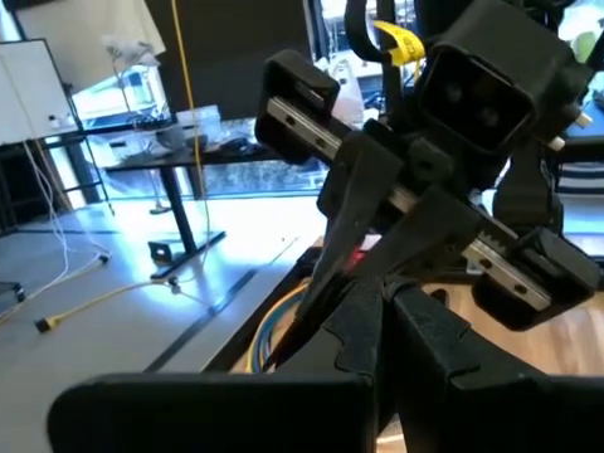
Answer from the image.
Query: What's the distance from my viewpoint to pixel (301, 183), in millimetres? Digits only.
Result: 3851
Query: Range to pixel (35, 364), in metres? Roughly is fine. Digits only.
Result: 2.17
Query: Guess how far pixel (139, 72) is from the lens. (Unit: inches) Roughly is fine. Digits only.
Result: 145
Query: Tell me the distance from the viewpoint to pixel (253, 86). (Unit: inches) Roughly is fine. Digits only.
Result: 132
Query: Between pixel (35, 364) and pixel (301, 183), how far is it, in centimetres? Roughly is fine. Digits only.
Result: 243
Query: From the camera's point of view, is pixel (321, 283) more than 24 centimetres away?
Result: No
